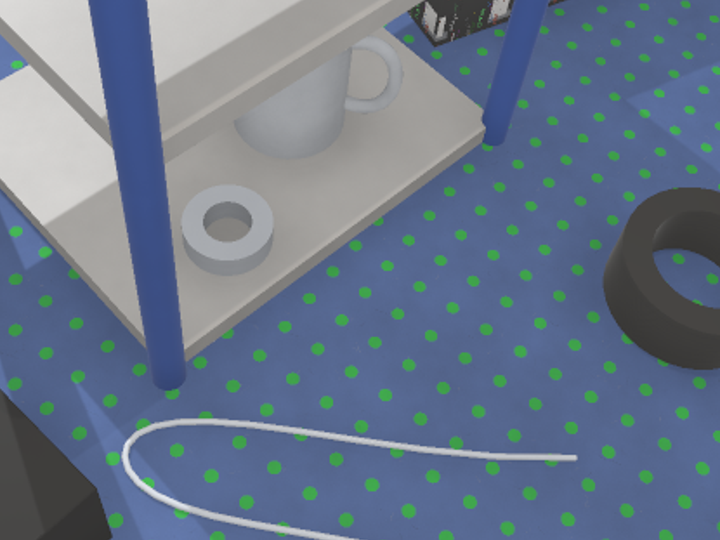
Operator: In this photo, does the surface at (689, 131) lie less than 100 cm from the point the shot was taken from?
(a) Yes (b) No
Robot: a
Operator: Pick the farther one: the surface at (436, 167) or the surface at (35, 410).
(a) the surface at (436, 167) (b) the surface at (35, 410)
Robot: a
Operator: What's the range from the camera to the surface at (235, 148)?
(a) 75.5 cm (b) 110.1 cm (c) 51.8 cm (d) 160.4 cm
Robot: a
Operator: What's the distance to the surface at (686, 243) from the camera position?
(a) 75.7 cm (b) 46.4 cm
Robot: a
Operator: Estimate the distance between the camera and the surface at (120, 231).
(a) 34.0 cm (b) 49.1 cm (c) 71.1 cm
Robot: c
